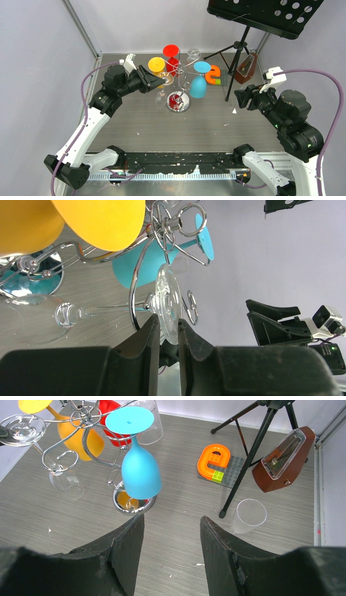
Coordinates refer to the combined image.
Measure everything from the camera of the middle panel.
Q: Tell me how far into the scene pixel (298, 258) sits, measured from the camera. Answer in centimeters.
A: 63.1 cm
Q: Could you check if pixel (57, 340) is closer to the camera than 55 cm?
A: yes
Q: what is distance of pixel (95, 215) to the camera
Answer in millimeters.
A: 98 mm
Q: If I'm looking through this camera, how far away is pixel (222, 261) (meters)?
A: 0.748 m
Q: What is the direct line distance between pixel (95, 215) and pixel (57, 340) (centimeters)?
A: 39.3 cm
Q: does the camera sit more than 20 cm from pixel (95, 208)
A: no
